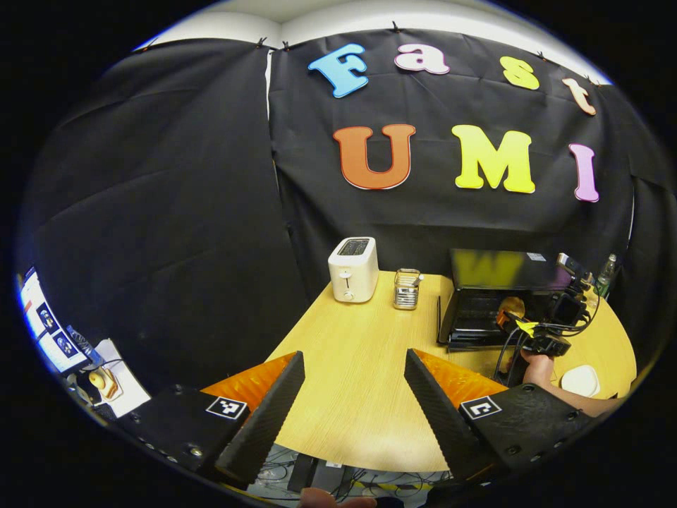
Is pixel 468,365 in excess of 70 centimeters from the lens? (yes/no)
No
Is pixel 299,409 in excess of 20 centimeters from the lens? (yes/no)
Yes
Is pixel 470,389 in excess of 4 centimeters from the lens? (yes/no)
Yes
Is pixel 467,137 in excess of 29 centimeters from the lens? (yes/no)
Yes
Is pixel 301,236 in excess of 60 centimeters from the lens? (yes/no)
Yes
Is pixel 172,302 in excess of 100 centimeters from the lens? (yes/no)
No
